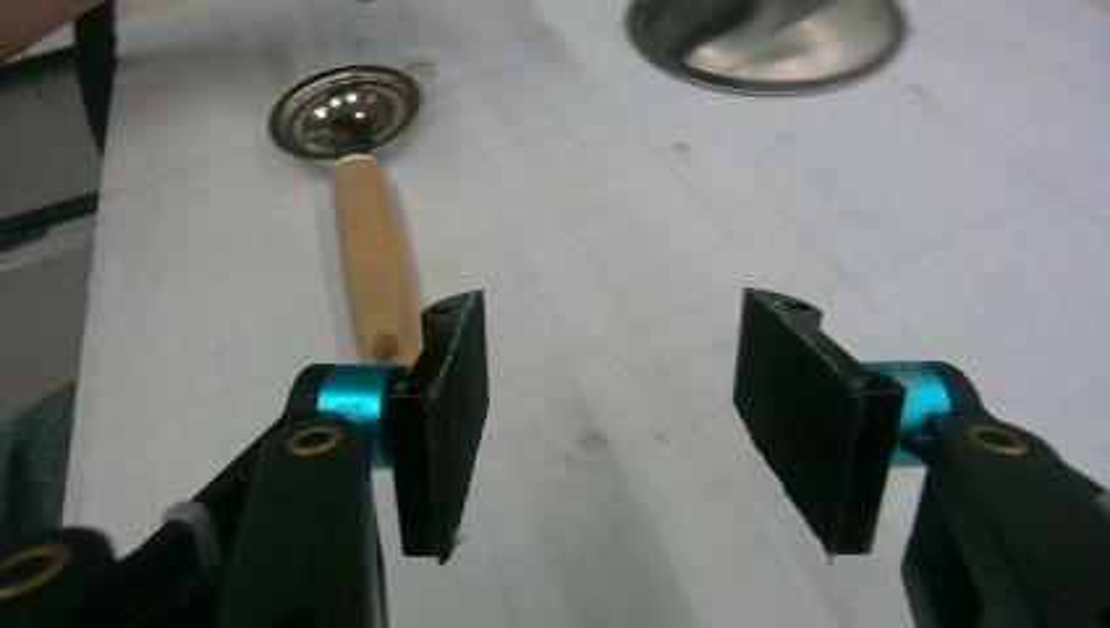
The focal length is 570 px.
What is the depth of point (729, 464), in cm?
17.1
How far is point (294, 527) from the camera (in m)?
0.055
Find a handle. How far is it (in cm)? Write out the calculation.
Location: (380, 281)
Edges: (344, 264), (409, 255)
Span in pixels = √((409 - 344)² + (264 - 255)²) = 66 px
Actual span ≈ 2.4 cm
Depth = focal length × actual span / span in pixels = 570 × 2.4 / 66 = 20.7 cm
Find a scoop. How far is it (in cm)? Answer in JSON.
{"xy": [349, 108], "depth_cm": 29.0}
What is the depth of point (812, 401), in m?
0.076
